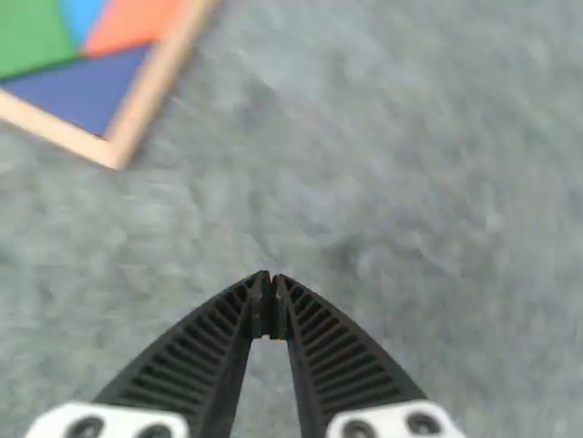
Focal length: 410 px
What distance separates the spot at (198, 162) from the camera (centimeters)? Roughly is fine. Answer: Roughly 19 centimeters from the viewpoint.
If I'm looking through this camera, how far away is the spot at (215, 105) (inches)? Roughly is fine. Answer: 8 inches.
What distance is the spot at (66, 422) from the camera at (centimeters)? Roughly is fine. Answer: Roughly 7 centimeters from the viewpoint.
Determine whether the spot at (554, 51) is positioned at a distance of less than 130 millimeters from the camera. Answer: no
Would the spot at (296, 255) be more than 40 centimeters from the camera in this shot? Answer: no
